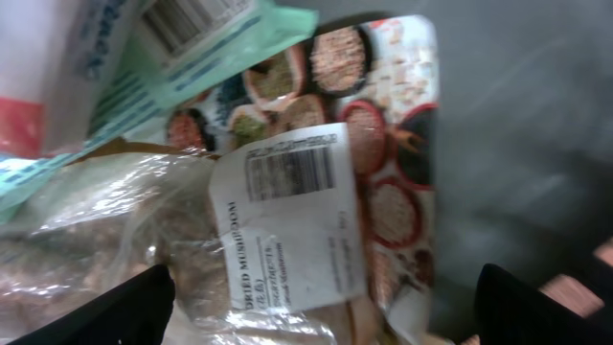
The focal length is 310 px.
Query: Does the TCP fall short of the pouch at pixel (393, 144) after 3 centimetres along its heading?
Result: no
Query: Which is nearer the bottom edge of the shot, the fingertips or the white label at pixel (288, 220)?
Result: The fingertips are nearer the bottom of the shot than the white label at pixel (288, 220).
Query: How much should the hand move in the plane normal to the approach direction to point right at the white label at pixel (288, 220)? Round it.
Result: The end effector points straight at the white label at pixel (288, 220) after shifting 0 centimetres left and 2 centimetres up.
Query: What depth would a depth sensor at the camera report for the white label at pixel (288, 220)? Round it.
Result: Seen from the camera, the white label at pixel (288, 220) lies at a depth of 9 centimetres.
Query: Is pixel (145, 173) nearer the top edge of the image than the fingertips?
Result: Yes.
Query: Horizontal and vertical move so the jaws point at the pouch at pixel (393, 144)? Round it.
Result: Pointing the fingers straight at the pouch at pixel (393, 144) calls for a shift of 3 centimetres right and 4 centimetres up.
